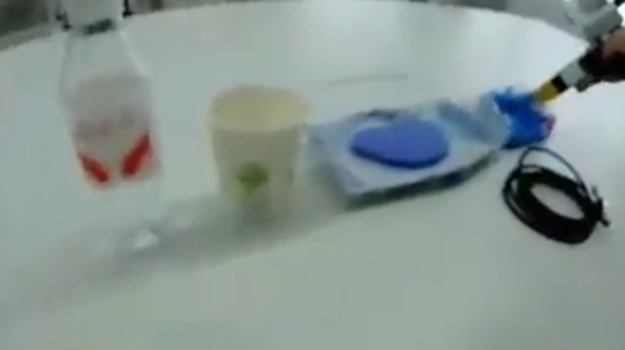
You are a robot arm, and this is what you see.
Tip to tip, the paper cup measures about 3.4 inches.
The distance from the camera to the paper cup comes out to 9.3 inches.
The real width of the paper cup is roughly 2.2 inches.
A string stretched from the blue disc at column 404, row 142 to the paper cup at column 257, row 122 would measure 6.9 inches.
